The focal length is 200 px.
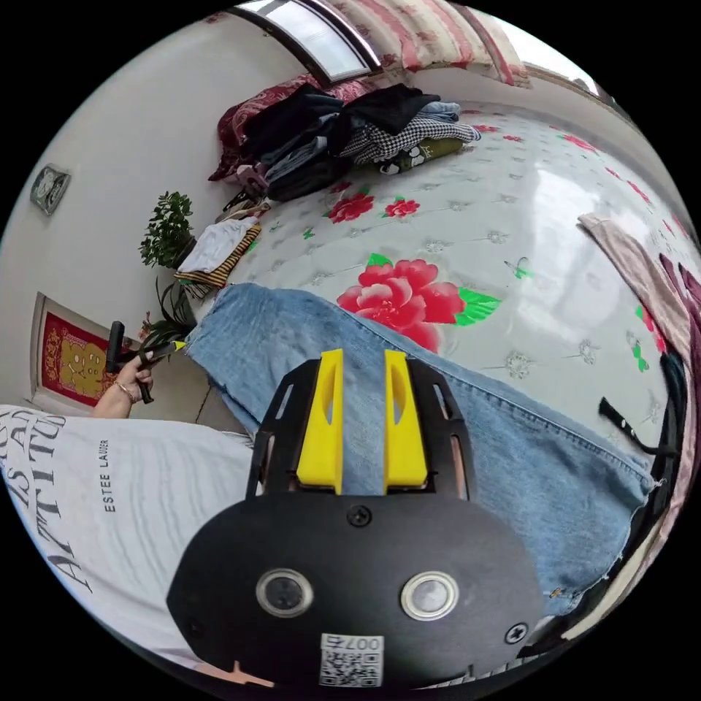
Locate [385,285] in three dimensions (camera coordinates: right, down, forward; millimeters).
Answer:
(51, -107, 294)

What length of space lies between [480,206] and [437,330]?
0.279m

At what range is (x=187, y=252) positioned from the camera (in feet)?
2.220

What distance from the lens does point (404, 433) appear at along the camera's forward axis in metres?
0.071

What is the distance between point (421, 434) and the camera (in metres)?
0.070

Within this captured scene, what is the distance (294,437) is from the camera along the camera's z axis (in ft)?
0.234

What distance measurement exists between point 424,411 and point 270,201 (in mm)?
1046

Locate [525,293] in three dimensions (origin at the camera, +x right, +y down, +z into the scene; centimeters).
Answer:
(22.2, -8.1, 20.0)

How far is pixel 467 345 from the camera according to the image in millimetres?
215

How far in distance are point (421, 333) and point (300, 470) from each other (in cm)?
22.2

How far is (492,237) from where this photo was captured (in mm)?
244

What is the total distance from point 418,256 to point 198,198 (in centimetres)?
138.0

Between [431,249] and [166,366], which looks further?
[166,366]

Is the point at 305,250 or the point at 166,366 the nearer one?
the point at 305,250

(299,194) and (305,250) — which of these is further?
(299,194)

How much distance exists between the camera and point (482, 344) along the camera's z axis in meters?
0.208

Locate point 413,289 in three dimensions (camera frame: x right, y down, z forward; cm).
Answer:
(8.7, -9.5, 27.1)

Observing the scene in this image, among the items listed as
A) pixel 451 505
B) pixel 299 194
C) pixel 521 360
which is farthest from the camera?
pixel 299 194

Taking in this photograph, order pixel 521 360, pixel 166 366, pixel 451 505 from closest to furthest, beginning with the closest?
1. pixel 451 505
2. pixel 521 360
3. pixel 166 366

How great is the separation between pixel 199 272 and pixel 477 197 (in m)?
0.784

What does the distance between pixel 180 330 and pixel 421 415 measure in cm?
148.7

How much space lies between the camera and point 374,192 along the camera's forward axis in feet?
1.355

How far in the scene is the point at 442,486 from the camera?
0.053 metres
